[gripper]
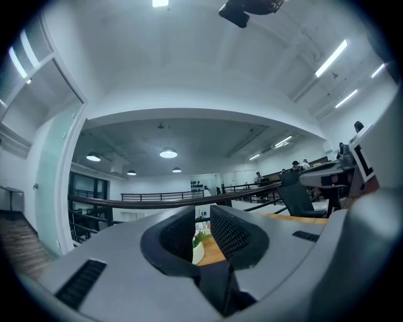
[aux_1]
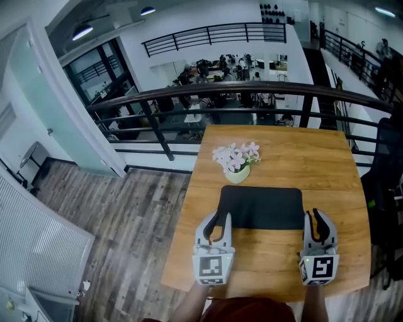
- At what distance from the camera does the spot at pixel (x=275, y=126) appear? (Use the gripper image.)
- Around 5.7 ft.
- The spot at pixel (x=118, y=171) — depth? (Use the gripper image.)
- Around 11.5 ft.
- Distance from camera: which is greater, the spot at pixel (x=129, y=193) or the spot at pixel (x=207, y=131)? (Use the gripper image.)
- The spot at pixel (x=129, y=193).
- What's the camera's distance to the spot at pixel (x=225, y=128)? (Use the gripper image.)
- Around 11.2 ft.
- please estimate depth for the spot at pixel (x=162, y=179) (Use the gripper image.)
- Around 17.8 ft.
